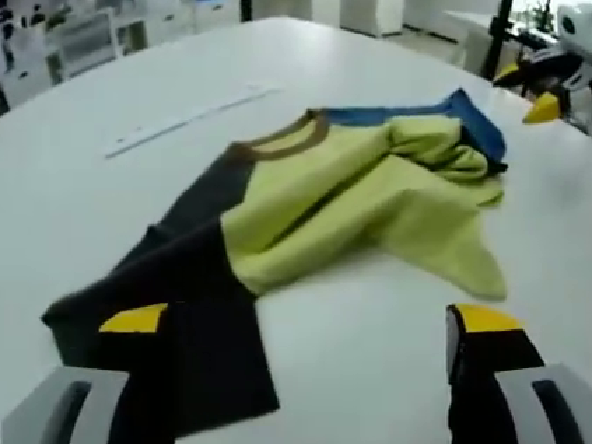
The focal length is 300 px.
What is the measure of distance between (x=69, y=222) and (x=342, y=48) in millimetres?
671

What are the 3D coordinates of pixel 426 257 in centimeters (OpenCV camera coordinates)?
(10.5, 3.1, 22.5)

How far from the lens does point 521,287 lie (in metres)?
0.20

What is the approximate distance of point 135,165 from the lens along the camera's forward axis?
12.73 inches

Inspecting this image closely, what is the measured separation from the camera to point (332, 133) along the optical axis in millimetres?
351

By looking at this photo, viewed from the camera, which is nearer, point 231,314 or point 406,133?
point 231,314

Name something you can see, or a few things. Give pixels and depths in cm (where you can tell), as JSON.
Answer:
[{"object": "white worktop", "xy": [17, 205]}, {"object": "crumpled garment", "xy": [325, 205], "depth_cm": 25.1}]

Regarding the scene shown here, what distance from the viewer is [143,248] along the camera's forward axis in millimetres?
238

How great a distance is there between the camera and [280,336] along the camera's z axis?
0.19 meters

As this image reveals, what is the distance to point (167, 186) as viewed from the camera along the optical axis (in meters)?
0.30

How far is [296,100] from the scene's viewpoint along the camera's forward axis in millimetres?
426

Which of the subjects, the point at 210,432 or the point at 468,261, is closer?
the point at 210,432

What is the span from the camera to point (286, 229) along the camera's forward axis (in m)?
0.24

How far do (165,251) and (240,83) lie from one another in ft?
1.25

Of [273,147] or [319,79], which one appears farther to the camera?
[319,79]

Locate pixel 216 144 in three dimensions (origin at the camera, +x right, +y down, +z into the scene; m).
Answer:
(-0.099, -0.093, 0.347)

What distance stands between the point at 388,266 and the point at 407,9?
521.0 cm

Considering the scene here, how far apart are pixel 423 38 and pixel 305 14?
2.29 metres
